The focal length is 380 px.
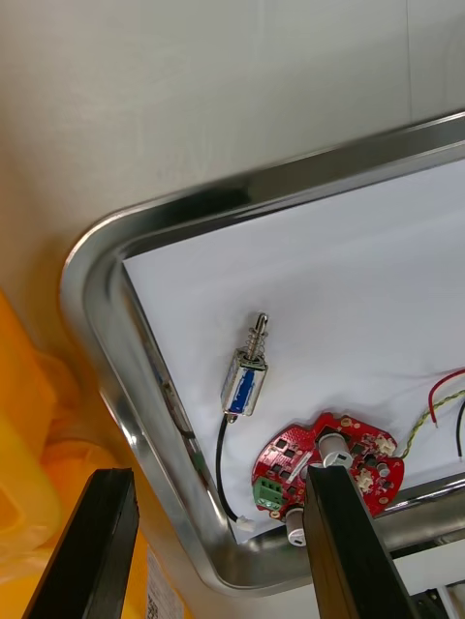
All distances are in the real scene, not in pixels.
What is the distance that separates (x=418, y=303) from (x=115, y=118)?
16.9cm

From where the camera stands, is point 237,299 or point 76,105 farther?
point 237,299

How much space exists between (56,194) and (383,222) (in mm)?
145

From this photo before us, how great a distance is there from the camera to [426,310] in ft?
0.656

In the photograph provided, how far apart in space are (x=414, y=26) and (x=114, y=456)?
24.8 centimetres

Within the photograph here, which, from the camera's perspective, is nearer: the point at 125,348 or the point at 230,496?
the point at 125,348

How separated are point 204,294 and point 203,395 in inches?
2.31

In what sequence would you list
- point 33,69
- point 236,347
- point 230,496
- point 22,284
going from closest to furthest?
point 33,69 → point 22,284 → point 236,347 → point 230,496

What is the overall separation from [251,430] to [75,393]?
99 millimetres

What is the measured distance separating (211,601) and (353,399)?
210mm

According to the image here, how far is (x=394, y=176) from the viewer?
6.63 inches

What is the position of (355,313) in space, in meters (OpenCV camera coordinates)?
(0.068, 0.007, 0.195)

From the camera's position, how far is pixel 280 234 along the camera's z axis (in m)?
0.173

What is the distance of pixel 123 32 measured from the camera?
0.136 meters

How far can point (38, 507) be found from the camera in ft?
0.442

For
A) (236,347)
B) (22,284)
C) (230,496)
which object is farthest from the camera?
(230,496)

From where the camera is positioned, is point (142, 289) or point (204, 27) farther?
point (142, 289)

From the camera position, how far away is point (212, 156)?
157mm

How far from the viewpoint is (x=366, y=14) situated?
14.4 centimetres

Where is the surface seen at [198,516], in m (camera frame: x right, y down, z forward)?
(-0.014, 0.123, 0.214)

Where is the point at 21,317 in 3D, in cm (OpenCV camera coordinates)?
(-9.4, 0.8, 17.6)

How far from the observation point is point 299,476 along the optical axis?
23.1 cm

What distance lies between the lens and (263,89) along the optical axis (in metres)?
0.150
